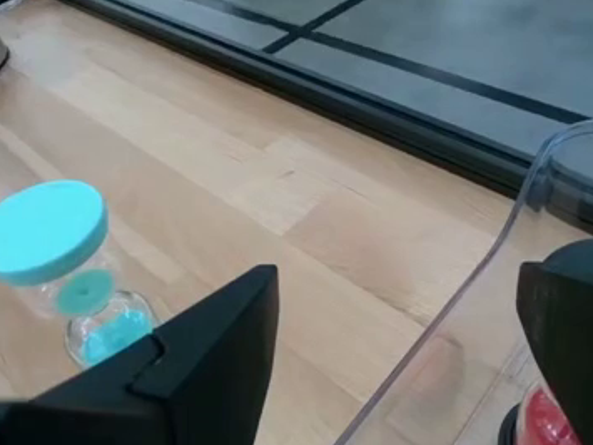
The red-capped hourglass located at <553, 440> is how far from the camera? Answer in centimetres. No need to be exact. Reply in plain English.
=> About 17 centimeters from the camera.
Pick the farther one: the spot at <45, 221> or the spot at <516, 325>. Reply in plain English.
=> The spot at <516, 325> is farther.
Depth of the spot at <562, 79> from the viewer? Answer in centimetres. No need to be exact. Reply in plain English.
=> Maybe 180 centimeters.
Distance of the spot at <418, 377> from the lens? Answer in centimetres. No need to be exact. Reply in plain English.
=> Around 24 centimeters.
Can you measure the red-capped hourglass located at <553, 440> to the spot at <418, 377>? Answer in centimetres. No need to be exact. Reply in plain English.
=> approx 7 centimeters
distance camera the spot at <17, 94>
Answer in centimetres. No need to be exact. Reply in plain English.
=> Estimated at 47 centimeters.
Of the spot at <380, 240> and the spot at <306, 132>, which sits deeper in the scene? Reply in plain English.
=> It would be the spot at <306, 132>.
